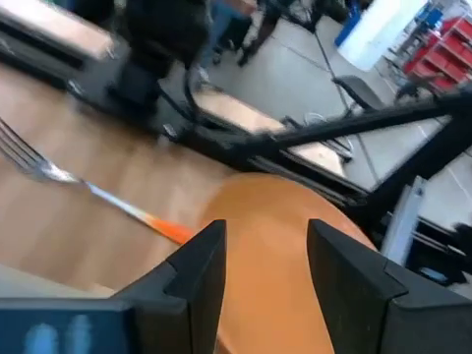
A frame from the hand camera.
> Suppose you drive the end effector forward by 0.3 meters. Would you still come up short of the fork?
No.
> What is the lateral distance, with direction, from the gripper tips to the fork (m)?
Just about 0.191 meters to the left.
